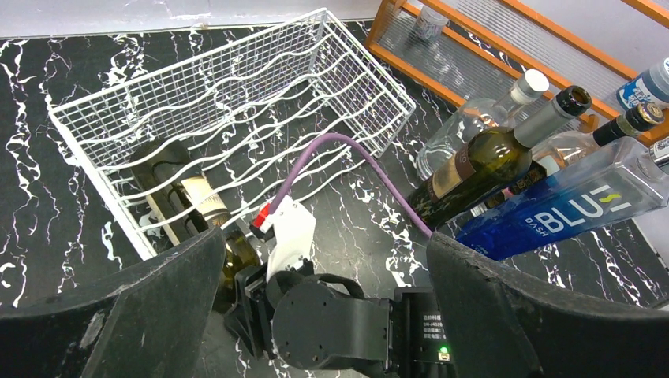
**Question:** Does moving the wine bottle seen at column 154, row 172 leftward, as the camera sees it, eat into the gap between it and the blue bottle seen at column 609, row 188?
1: yes
2: no
**Answer:** 2

**Question:** With x growing to the right, is centre_x minus the blue bottle seen at column 609, row 188's x less than zero?
1: yes
2: no
**Answer:** 1

**Question:** A hand reaching in from which edge of the photo is less likely to knock the wine bottle seen at column 154, row 172, right or left?
1: left
2: right
**Answer:** 2

